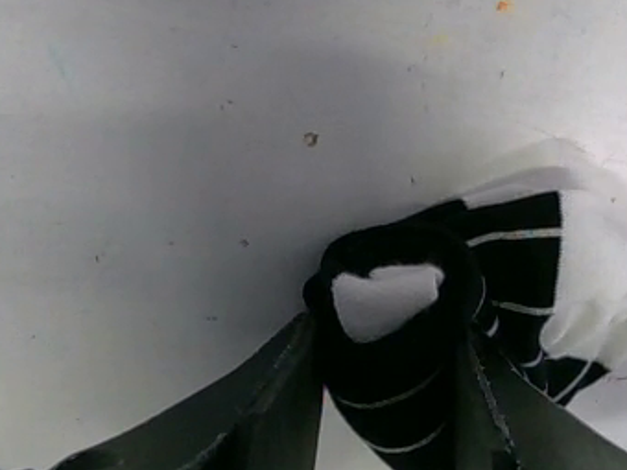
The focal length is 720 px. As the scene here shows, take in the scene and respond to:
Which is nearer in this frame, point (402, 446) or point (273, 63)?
point (273, 63)

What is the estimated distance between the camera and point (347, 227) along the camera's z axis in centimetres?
14.4

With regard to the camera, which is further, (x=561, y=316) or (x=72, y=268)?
(x=561, y=316)

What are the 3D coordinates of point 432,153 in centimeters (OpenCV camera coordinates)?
(2.4, -1.6, 14.2)

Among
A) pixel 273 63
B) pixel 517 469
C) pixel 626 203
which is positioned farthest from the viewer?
pixel 626 203

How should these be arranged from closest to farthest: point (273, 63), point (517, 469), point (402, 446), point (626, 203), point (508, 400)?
point (517, 469), point (508, 400), point (273, 63), point (402, 446), point (626, 203)

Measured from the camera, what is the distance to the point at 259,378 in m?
0.107

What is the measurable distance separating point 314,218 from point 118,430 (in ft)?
0.190

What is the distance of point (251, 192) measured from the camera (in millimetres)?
132

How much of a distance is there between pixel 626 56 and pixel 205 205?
9.2 cm

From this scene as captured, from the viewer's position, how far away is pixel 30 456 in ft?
0.475

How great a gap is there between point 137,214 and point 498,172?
0.073 meters

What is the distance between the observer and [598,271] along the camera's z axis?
0.543 ft

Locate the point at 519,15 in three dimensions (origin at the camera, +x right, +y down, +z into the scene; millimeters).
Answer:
(39, -41, 132)

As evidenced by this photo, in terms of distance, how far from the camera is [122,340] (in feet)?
0.455

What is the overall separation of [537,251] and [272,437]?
0.231 ft

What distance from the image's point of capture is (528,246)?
14.1 cm

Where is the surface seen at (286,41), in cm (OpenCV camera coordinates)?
(-0.4, -3.1, 11.9)

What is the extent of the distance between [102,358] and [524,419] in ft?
0.271

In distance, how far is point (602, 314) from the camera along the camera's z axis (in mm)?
175

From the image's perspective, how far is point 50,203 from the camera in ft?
0.393

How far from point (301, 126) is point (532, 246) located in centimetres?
5.2

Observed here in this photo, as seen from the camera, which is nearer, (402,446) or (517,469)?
(517,469)
